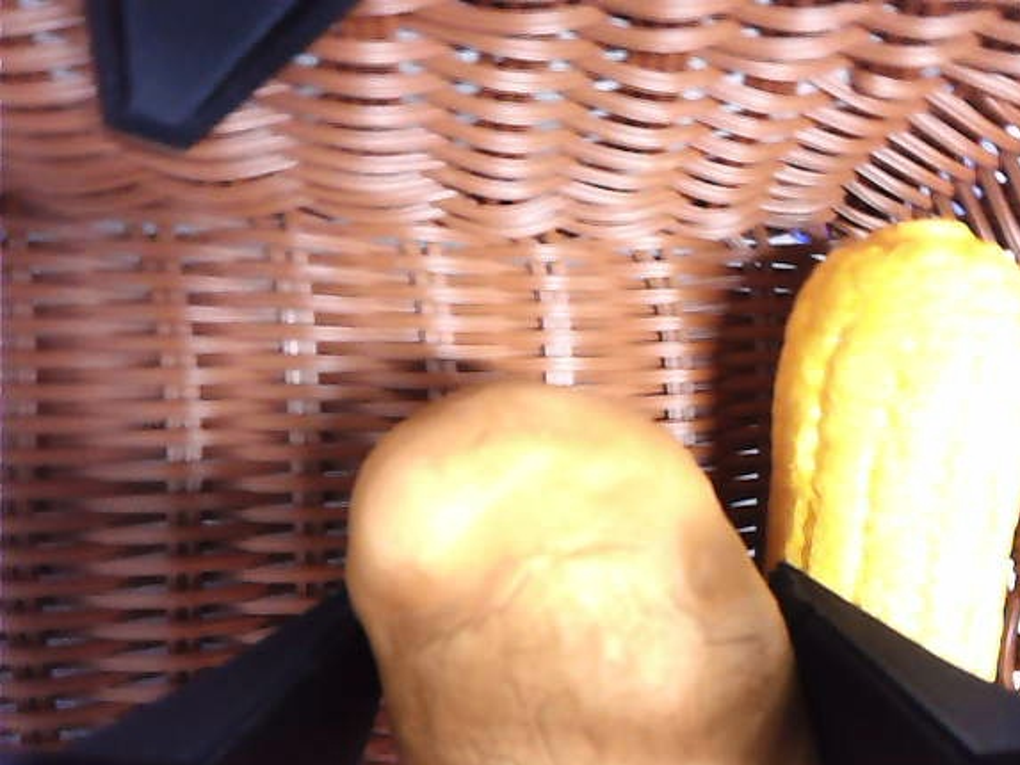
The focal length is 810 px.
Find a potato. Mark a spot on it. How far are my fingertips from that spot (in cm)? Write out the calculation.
Where the fingertips would meet: pixel (582, 591), depth ≈ 13.3 cm
Potato: pixel (570, 625), depth ≈ 9.4 cm
Forward = object depth - fingertip depth = 9.4 - 13.3 = -3.9 cm
Right of the fingertips ≈ -0.1 cm
Down from the fingertips ≈ -0.4 cm
Distance = √(forward² + right² + down²) = √((-3.9)² + (-0.1)² + (-0.4)²) = 3.9 cm
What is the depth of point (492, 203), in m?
0.170
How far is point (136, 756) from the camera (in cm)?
7.5
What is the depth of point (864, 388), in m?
0.152
